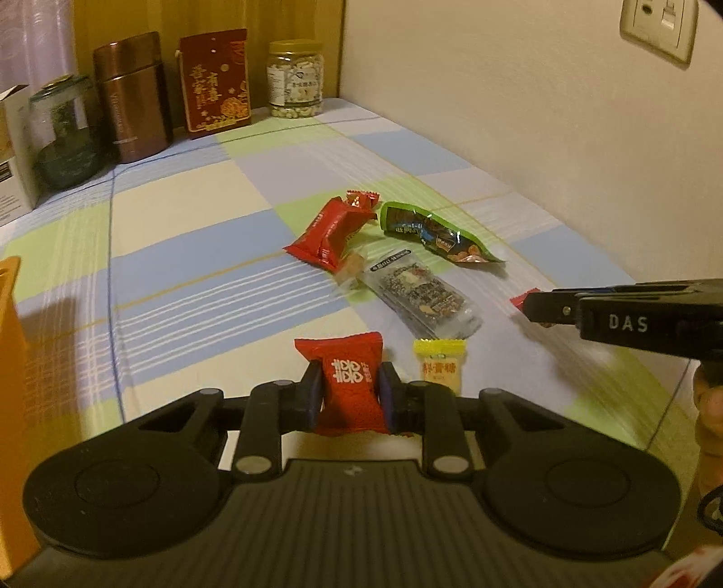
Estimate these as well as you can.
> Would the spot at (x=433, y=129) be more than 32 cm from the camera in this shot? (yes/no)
yes
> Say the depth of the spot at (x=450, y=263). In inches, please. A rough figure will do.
11 in
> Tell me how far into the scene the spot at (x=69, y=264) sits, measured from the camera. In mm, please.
254 mm
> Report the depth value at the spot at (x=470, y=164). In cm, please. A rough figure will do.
44 cm
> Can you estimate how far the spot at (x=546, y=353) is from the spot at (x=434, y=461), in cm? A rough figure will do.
20 cm
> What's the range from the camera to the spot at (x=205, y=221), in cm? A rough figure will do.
31 cm
